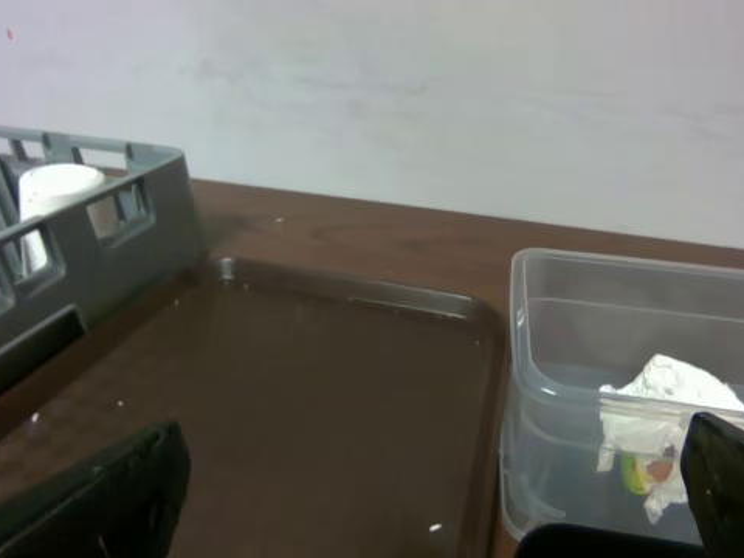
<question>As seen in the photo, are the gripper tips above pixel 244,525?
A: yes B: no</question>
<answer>A</answer>
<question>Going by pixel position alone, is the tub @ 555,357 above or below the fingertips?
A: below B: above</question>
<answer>B</answer>
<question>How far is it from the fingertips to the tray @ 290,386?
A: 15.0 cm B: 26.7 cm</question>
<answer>B</answer>
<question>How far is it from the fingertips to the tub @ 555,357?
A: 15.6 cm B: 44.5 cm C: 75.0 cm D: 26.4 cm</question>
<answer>D</answer>
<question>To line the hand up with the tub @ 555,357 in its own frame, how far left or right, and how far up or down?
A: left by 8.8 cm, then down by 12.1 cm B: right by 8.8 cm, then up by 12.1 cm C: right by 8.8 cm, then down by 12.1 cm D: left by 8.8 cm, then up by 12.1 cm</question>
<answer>C</answer>
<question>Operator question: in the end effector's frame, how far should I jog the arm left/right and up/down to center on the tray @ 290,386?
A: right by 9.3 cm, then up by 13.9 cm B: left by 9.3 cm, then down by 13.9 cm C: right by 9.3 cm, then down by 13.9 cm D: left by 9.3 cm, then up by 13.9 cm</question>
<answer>B</answer>
